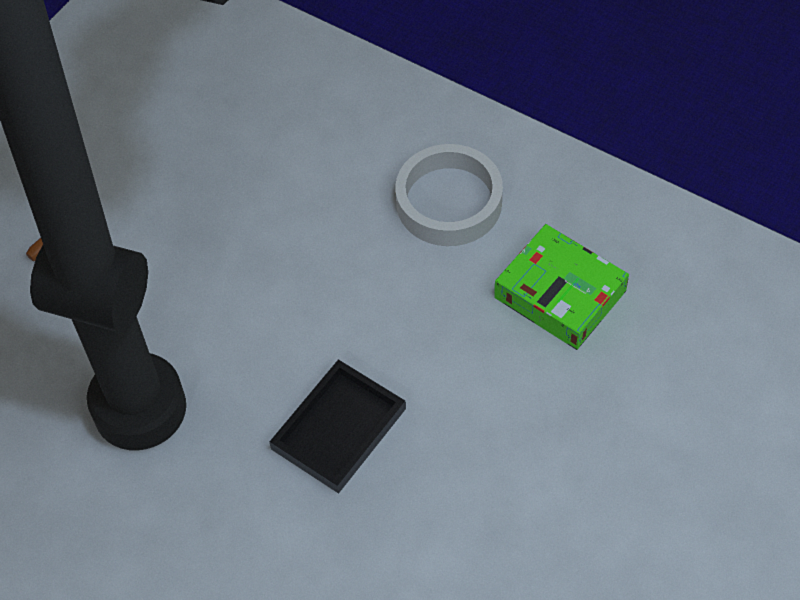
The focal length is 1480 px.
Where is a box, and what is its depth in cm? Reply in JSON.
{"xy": [561, 286], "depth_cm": 123.0}
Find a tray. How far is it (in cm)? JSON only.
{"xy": [338, 425], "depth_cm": 119.8}
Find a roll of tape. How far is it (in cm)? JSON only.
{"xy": [444, 161], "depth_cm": 132.6}
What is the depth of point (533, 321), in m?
1.243
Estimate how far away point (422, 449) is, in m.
1.187
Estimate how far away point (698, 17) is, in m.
2.282
